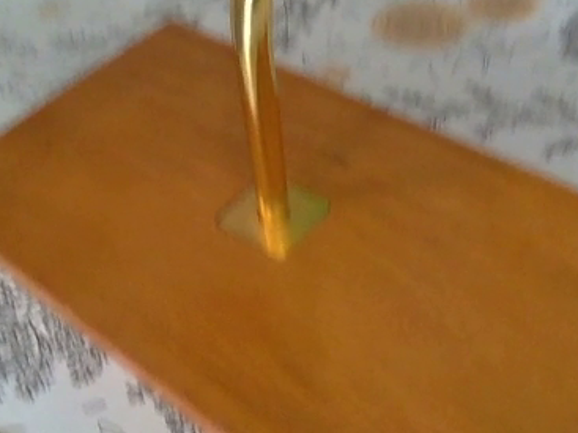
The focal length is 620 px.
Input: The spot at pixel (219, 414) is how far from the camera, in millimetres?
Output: 146mm
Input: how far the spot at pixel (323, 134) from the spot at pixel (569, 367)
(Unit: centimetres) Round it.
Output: 11cm
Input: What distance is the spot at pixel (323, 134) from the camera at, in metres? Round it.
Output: 0.21m
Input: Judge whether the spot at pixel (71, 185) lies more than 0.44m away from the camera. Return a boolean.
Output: false
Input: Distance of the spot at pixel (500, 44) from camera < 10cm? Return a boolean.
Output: false
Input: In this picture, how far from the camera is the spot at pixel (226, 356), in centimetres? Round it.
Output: 16cm
